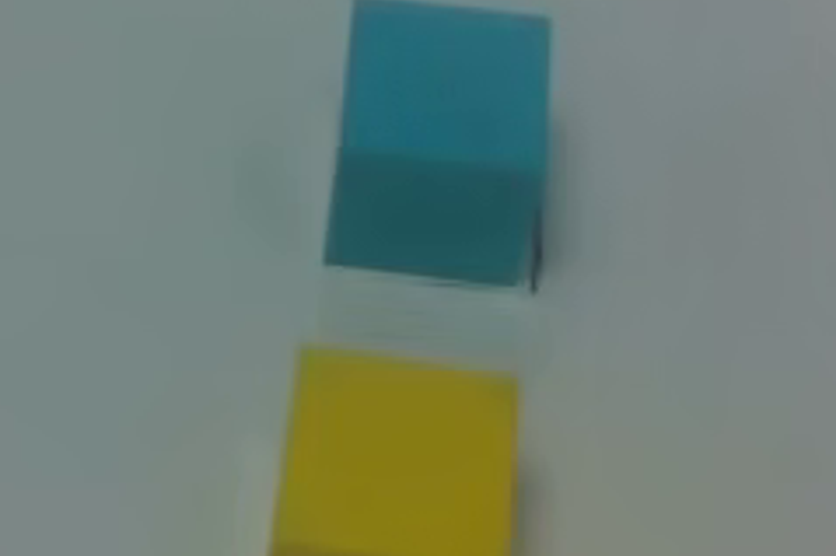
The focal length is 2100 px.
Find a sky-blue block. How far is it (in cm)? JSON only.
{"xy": [449, 131], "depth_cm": 41.2}
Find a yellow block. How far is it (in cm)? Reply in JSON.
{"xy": [393, 519], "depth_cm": 36.1}
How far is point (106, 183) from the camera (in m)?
0.456
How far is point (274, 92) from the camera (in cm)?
47.2
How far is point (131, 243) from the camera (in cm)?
44.6
